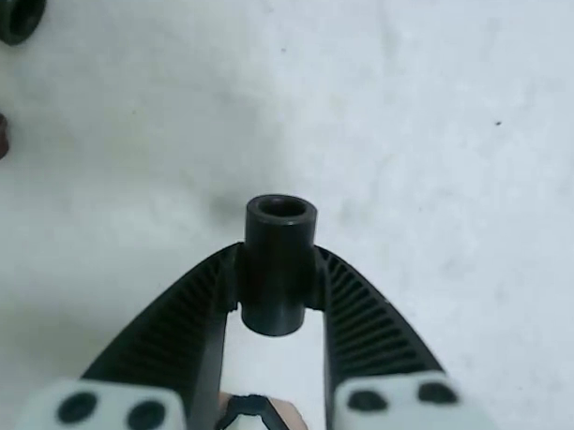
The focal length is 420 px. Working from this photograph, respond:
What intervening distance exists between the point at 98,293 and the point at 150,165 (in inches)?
2.37

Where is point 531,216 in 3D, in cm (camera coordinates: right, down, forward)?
(8.6, 0.1, 14.8)

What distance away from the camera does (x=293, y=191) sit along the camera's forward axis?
0.483 ft

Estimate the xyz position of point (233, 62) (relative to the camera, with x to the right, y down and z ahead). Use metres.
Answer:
(-0.016, -0.046, 0.128)

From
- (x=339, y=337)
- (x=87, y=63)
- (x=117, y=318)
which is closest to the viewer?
(x=339, y=337)

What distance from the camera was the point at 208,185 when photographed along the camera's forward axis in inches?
5.77

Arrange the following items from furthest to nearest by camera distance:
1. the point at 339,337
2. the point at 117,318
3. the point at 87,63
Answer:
the point at 117,318 → the point at 87,63 → the point at 339,337

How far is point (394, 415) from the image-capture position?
0.237 feet

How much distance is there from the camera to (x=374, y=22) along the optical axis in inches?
4.81

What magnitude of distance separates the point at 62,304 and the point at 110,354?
0.096 m

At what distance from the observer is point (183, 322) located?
99 mm

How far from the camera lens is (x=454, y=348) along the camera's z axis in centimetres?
17.7

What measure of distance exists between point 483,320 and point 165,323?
0.130 meters

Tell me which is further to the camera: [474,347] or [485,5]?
[474,347]

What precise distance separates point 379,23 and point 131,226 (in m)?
0.106

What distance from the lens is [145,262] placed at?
0.161m

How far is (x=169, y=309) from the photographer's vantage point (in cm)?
10.2

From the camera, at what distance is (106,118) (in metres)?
0.136

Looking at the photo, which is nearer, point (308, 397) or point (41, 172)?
point (41, 172)

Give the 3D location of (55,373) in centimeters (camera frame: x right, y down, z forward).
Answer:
(-10.1, 6.9, 18.6)

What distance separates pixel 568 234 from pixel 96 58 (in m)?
0.169

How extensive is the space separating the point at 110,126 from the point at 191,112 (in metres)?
0.027

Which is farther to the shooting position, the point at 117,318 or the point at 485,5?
the point at 117,318
